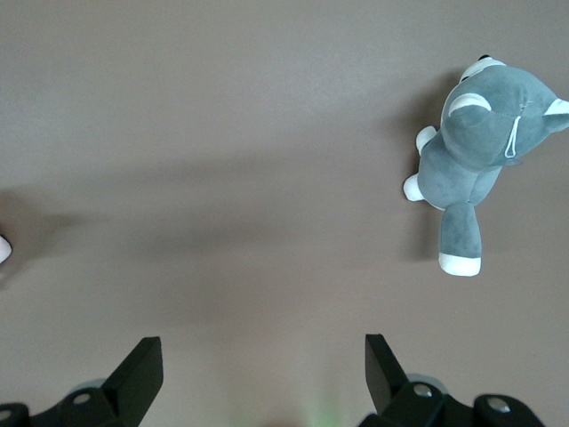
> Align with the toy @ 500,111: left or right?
Right
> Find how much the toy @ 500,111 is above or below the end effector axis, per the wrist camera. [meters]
Up: 0.145 m
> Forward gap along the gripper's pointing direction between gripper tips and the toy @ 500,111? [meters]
Approx. 0.211 m
